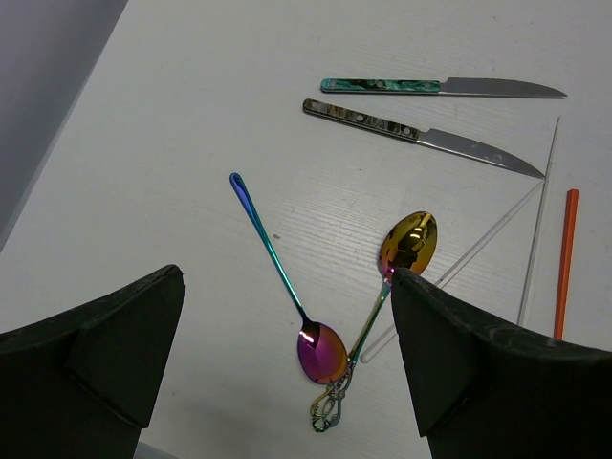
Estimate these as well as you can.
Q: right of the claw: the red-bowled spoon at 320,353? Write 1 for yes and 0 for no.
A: 1
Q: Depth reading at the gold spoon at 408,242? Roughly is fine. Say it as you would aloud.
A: three hundred eleven millimetres
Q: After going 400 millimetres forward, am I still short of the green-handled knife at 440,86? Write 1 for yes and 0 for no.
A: 0
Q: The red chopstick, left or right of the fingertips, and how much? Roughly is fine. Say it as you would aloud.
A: right by two hundred forty millimetres
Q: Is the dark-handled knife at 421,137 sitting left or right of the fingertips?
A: right
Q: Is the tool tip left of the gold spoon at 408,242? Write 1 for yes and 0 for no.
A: 1
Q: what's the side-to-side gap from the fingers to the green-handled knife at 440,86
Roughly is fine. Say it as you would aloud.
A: right by one hundred forty-two millimetres
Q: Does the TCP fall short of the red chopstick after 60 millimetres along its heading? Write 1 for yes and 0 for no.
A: 1
